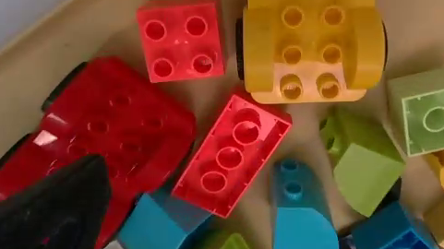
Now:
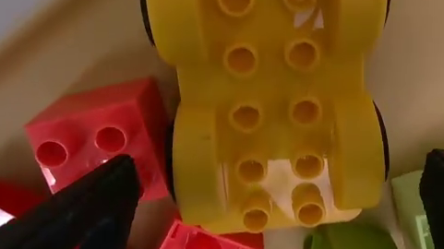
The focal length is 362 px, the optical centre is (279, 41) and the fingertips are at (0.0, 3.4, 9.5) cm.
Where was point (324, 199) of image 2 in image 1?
[339, 83]
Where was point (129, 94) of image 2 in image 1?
out of view
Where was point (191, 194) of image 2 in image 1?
[253, 66]
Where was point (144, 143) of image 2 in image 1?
[215, 35]
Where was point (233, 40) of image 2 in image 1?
out of view
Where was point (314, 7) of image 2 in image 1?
out of view
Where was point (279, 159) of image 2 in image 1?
[312, 49]
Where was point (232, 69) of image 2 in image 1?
out of view
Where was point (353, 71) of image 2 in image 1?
out of view
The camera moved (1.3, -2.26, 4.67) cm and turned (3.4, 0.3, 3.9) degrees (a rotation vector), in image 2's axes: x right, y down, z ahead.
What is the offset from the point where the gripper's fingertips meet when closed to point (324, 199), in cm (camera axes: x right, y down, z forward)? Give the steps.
Same point in image 1: (339, 83)
Lens distortion: small
Without the rotation = (339, 83) rotated by (-3.4, -0.3, -3.9) degrees = (341, 101)
Parallax in y = 101 - 199 = -98 px
Pixels from centre = 101 - 41 = 60 px
Depth = (focal length × move down - pixels from centre × move ahead) / parallax = (362 × (-2.26) - 60 × 4.67) / (-98) = (-818.12 - 280.2) / (-98) = -1098.32 / (-98) = 11.2 cm
Right of the camera = (x - centre x) × depth / focal length = (324 - 279) × 11.2 / 362 = 1.4 cm
Down from the camera = (y - centre y) × depth / focal length = (199 - 41) × 11.2 / 362 = 4.9 cm
Offset = (right, down, depth) - fingertips = (1.4, 4.9, 11.2) - (0.0, 3.4, 9.5) = (1.4, 1.5, 1.7) cm
Between the fingers? no
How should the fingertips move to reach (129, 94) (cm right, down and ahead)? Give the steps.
Same point in image 1: out of view, so can't triangulate
Depth ≈ 10.6 cm
Right of the camera = (x - centre x) × depth / focal length = (129 - 279) × 10.6 / 362 = -4.4 cm
Down from the camera = (y - centre y) × depth / focal length = (94 - 41) × 10.6 / 362 = 1.6 cm
Offset = (right, down, depth) - fingertips = (-4.4, 1.6, 10.6) - (0.0, 3.4, 9.5) = (-4.4, -1.8, 1.1) cm
Between the fingers? no
